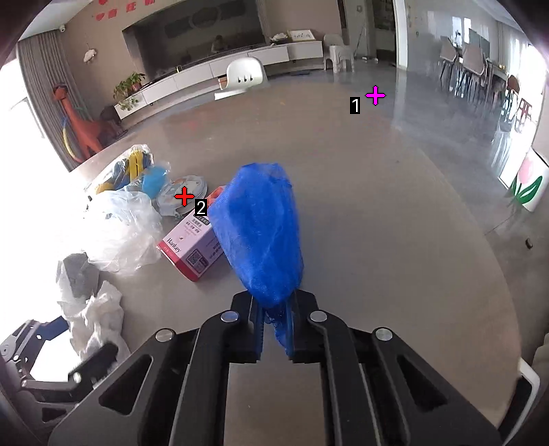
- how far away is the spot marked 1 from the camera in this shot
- 1379mm.
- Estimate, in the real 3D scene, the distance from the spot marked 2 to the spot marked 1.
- 1843mm.
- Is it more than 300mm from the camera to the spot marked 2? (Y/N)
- N.
